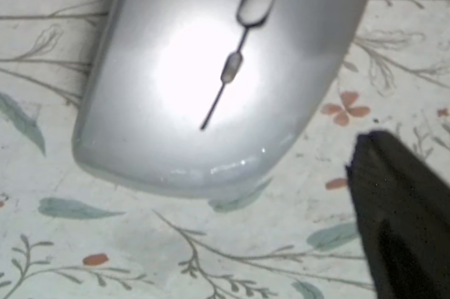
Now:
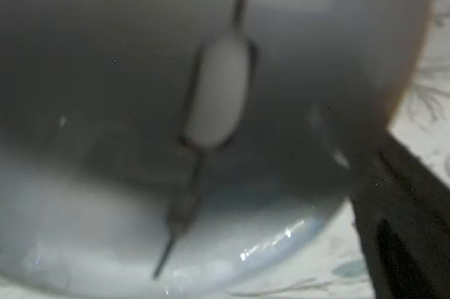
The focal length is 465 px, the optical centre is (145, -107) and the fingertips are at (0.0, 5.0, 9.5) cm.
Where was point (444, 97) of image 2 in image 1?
[394, 66]
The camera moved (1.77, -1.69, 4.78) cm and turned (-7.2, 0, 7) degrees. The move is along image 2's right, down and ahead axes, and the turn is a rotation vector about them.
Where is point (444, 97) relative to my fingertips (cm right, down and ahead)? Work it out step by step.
Match in image 1: (394, 66)
Lens distortion: small
Without the rotation = (394, 66) rotated by (7.2, 0, -7) degrees = (401, -28)
Disparity in y = -28 - 97 = -125 px
Pixels from centre = -28 - (-107) = 79 px
Depth = (focal length * move down - pixels from centre * move ahead) / disparity = (465 * (-1.69) - 79 * 4.78) / (-125) = (-785.85 - 377.62) / (-125) = -1163.47 / (-125) = 9.3 cm
Right of the camera ≈ 6.0 cm
Down from the camera ≈ 3.8 cm
From the fingertips = (right, down, depth) - fingertips = (6.0, 3.8, 9.3) - (0.0, 5.0, 9.5) = (6.0, -1.2, -0.2) cm
Between the fingers? no
